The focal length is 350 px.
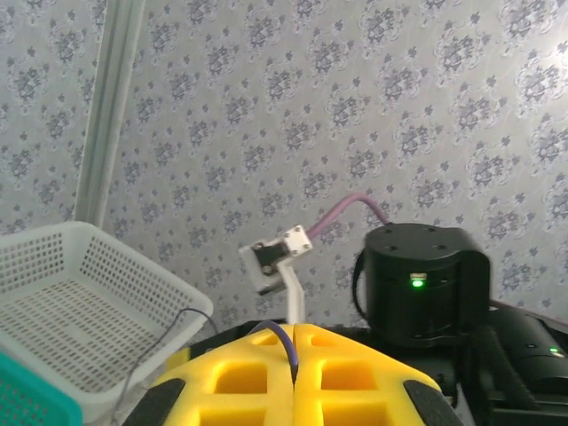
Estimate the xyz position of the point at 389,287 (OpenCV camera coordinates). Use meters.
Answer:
(0.058, 0.043, 0.199)

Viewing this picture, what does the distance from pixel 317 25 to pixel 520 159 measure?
1.180 ft

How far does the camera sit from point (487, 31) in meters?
0.47

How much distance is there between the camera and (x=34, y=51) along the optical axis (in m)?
0.50

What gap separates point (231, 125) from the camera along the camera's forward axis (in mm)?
611

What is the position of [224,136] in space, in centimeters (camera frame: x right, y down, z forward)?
(-11.3, -13.7, 61.9)

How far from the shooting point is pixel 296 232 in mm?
251

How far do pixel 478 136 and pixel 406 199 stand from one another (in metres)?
0.14

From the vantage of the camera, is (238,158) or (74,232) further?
(74,232)

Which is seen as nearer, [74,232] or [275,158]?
[275,158]

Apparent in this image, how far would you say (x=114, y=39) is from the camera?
60.2 centimetres

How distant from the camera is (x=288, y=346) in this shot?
7.5cm

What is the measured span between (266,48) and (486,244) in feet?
1.53

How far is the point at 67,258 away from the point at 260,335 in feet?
2.40

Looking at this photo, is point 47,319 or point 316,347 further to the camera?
point 47,319

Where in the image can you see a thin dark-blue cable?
[286, 335]

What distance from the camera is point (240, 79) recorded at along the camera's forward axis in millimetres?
585

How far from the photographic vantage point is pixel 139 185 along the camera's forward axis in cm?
69.9
